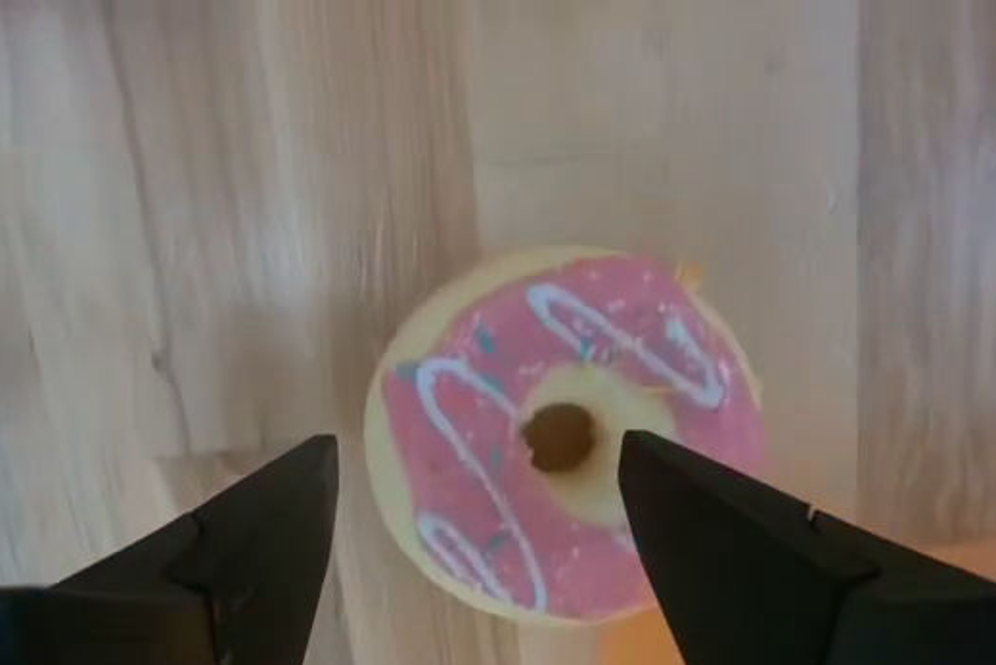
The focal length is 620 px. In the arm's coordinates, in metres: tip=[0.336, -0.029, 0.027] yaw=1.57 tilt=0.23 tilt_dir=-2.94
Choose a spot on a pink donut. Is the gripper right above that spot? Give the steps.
Pink donut: at (567, 432)
Spot straight below the gripper: (487, 449)
Error right in the picture ≈ 0.016 m
Error up in the picture ≈ 0.000 m
Picture right, in the arm's axes = (cos(yaw), sin(yaw)) = (cos(1.57), sin(1.57)) = (0.001, 1.000)
Picture up, in the arm's axes = (-sin(yaw), cos(yaw)) = (-1.000, 0.001)
Move = error right · picture right + error up · picture up = 0.016 · (0.001, 1.000) + 0.000 · (-1.000, 0.001) = (0.000, 0.016) m
New position = tip + move = (0.336, -0.029) + (0.000, 0.016) = (0.336, -0.013) m
Distance to move = √(0.000² + 0.016²) = 0.016 m
Lined up (within 0.02 m)? 0.016 < 0.02, so yes
